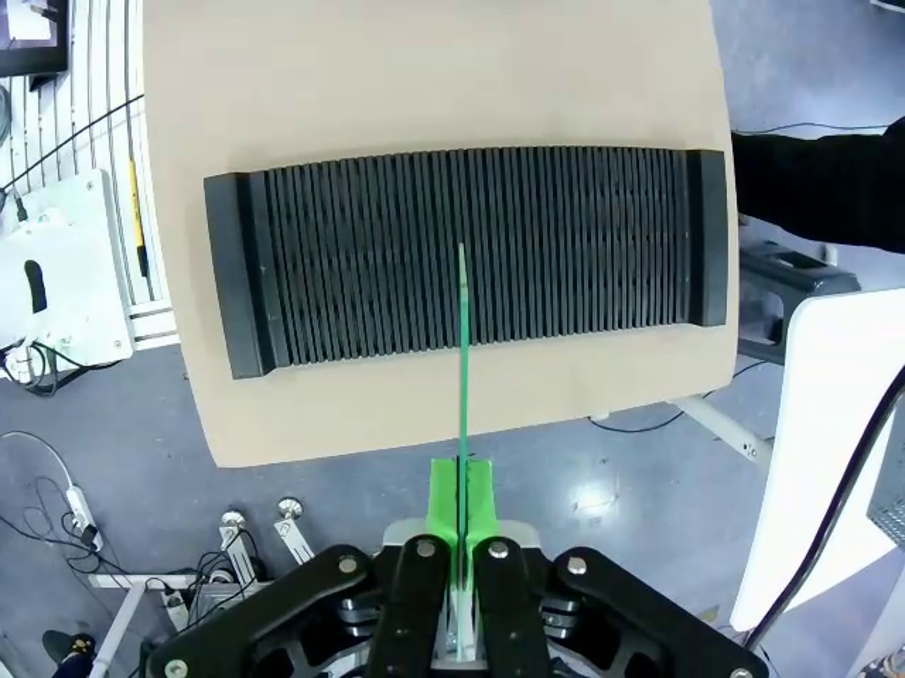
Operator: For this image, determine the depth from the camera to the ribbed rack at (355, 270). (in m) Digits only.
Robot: 0.433
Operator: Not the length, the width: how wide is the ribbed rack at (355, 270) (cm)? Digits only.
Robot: 17.7
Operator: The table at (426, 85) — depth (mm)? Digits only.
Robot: 418
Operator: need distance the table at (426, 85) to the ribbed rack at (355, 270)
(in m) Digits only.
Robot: 0.183
